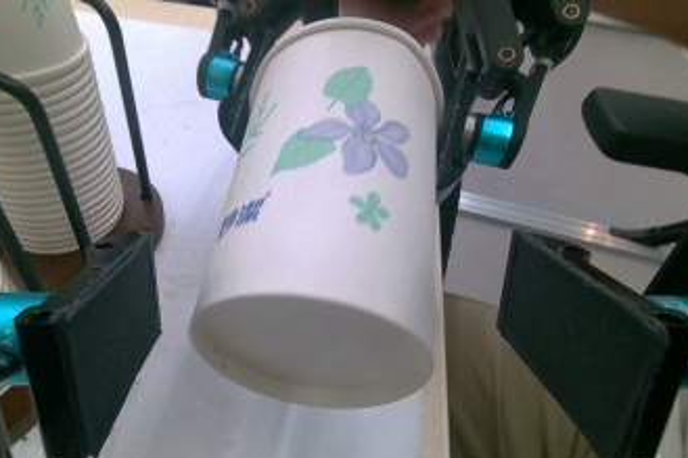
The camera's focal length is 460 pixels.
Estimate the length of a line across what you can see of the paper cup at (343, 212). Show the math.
Physical span ~ 5.0 cm
Opposite edges: (226, 203), (435, 220)
Span in the image = sqrt((435 - 226)**2 + (220 - 203)**2) = 210 px
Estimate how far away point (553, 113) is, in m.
1.669
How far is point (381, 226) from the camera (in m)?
0.096
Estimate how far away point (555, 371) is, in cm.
8.6
